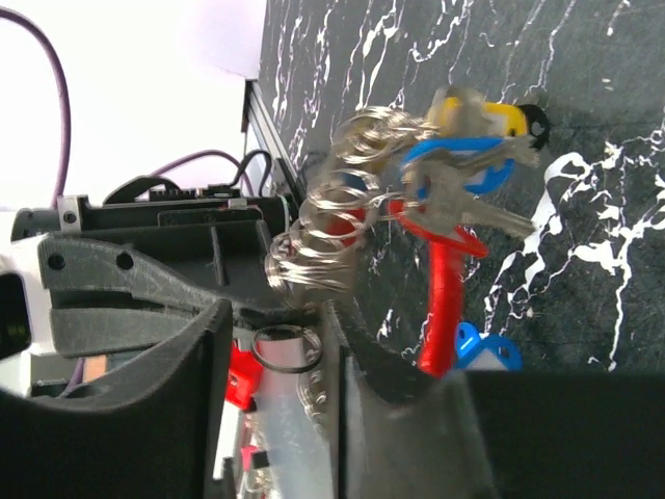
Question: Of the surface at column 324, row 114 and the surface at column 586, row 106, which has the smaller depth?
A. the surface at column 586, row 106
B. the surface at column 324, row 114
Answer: A.

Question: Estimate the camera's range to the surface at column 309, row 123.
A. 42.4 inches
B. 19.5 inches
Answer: B.

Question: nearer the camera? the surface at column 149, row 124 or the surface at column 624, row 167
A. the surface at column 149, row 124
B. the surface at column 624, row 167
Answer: B.

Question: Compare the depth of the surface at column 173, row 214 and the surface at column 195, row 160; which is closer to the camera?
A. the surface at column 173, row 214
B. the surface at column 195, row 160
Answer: A.

